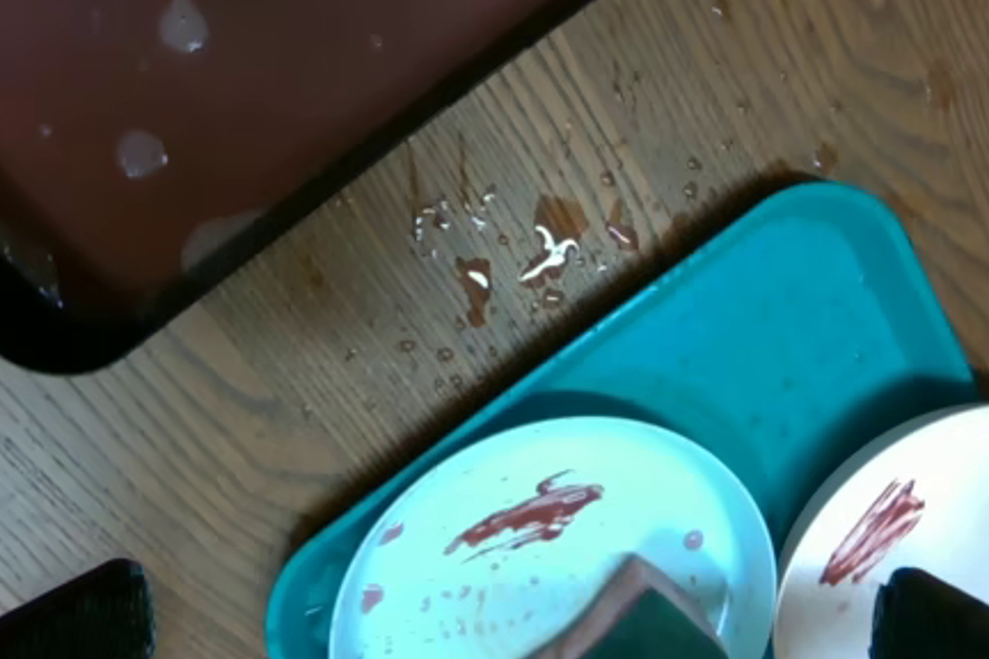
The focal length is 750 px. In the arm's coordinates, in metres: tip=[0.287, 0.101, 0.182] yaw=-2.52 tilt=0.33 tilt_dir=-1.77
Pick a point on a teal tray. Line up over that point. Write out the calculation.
Teal tray: at (777, 351)
Where the gripper would land: (386, 312)
Gap right in the picture ≈ 0.161 m
Gap up in the picture ≈ -0.022 m
Picture right, in the arm's axes = (cos(yaw), sin(yaw)) = (cos(-2.52), sin(-2.52)) = (-0.813, -0.582)
Picture up, in the arm's axes = (-sin(yaw), cos(yaw)) = (0.582, -0.813)
Move = gap right × picture right + gap up × picture up = 0.161 × (-0.813, -0.582) + (-0.022) × (0.582, -0.813) = (-0.144, -0.076) m
Goal = tip + move = (0.287, 0.101) + (-0.144, -0.076) = (0.143, 0.025) m
Distance to move = √((-0.144)² + (-0.076)²) = 0.163 m
Lined up to begin with (within 0.02 m)? 0.163 ≥ 0.02, so no
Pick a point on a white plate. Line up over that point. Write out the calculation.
White plate: at (468, 607)
Where the gripper would land: (386, 312)
Gap right in the picture ≈ 0.029 m
Gap up in the picture ≈ -0.125 m
Picture right, in the arm's axes = (cos(yaw), sin(yaw)) = (cos(-2.52), sin(-2.52)) = (-0.813, -0.582)
Picture up, in the arm's axes = (-sin(yaw), cos(yaw)) = (0.582, -0.813)
Move = gap right × picture right + gap up × picture up = 0.029 × (-0.813, -0.582) + (-0.125) × (0.582, -0.813) = (-0.096, 0.085) m
Goal = tip + move = (0.287, 0.101) + (-0.096, 0.085) = (0.191, 0.186) m
Distance to move = √((-0.096)² + 0.085²) = 0.128 m
Lined up to begin with (within 0.02 m)? 0.128 ≥ 0.02, so no
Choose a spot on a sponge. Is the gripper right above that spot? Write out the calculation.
Sponge: at (639, 648)
Where the gripper would land: (386, 312)
Gap right in the picture ≈ 0.095 m
Gap up in the picture ≈ -0.138 m
Picture right, in the arm's axes = (cos(yaw), sin(yaw)) = (cos(-2.52), sin(-2.52)) = (-0.813, -0.582)
Picture up, in the arm's axes = (-sin(yaw), cos(yaw)) = (0.582, -0.813)
Move = gap right × picture right + gap up × picture up = 0.095 × (-0.813, -0.582) + (-0.138) × (0.582, -0.813) = (-0.158, 0.057) m
Goal = tip + move = (0.287, 0.101) + (-0.158, 0.057) = (0.129, 0.158) m
Distance to move = √((-0.158)² + 0.057²) = 0.168 m
Lined up (within 0.02 m)? 0.168 ≥ 0.02, so no
